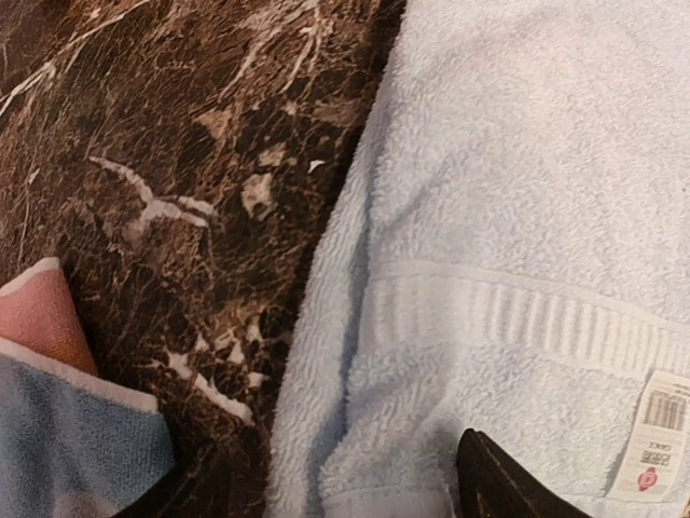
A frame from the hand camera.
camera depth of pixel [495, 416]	0.097 m
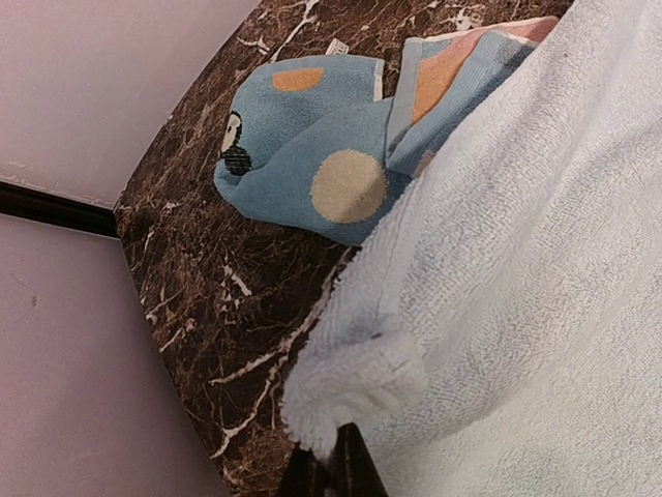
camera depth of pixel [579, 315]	0.143 m
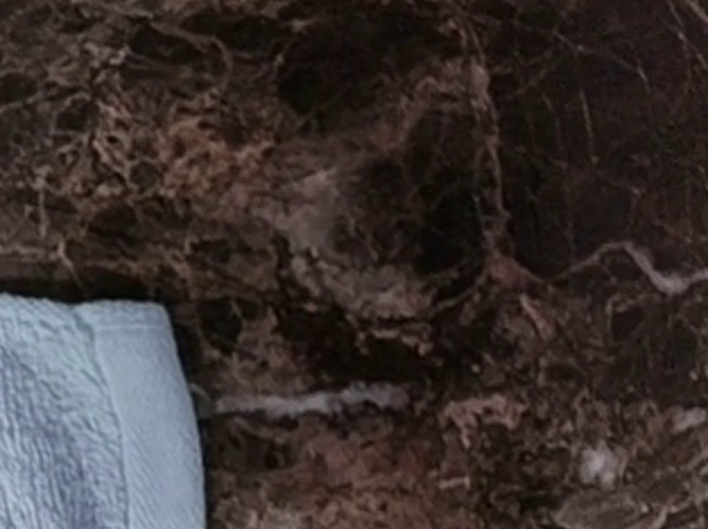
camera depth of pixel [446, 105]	0.137 m
